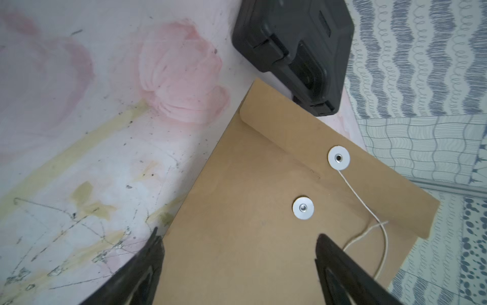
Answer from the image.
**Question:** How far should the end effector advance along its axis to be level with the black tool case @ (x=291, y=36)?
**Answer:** 0.191 m.

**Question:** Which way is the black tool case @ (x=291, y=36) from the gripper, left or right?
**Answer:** Right.

